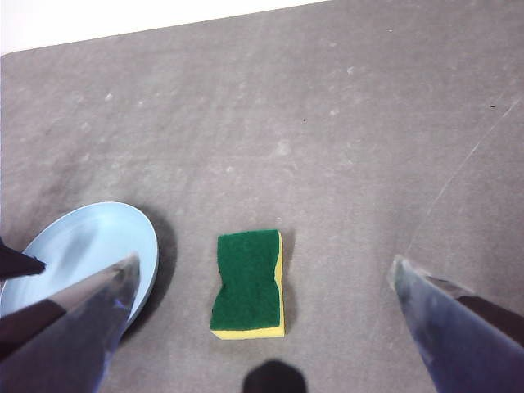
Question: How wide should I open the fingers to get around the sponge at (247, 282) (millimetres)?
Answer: It measures about 61mm.

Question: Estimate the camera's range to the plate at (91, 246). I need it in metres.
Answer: Looks like 0.465m.

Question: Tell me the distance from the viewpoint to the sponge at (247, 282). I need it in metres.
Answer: Around 0.358m.

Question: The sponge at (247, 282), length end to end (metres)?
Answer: I'd guess 0.103m.

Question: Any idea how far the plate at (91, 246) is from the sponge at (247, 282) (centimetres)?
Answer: I get 22.9cm.

